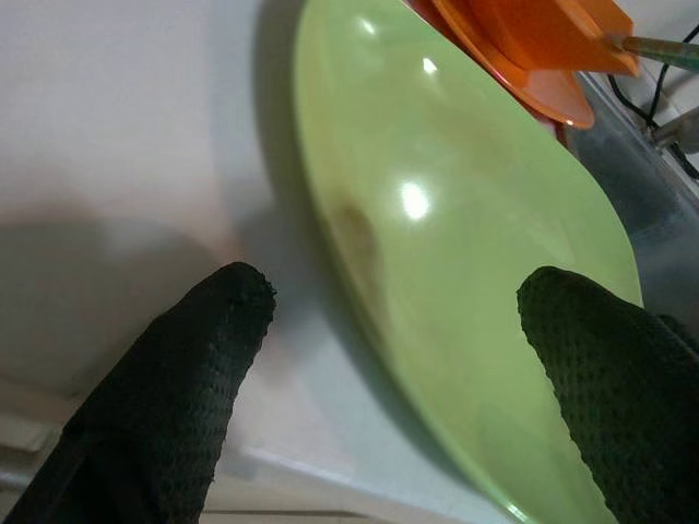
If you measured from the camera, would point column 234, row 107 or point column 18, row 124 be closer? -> point column 18, row 124
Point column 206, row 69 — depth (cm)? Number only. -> 14.0
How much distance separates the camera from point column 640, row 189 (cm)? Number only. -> 57.7
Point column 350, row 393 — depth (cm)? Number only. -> 12.4
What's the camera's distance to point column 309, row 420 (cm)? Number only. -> 11.4
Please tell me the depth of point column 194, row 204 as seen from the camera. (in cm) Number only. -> 11.8
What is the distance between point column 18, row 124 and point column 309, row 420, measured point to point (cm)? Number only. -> 9.8
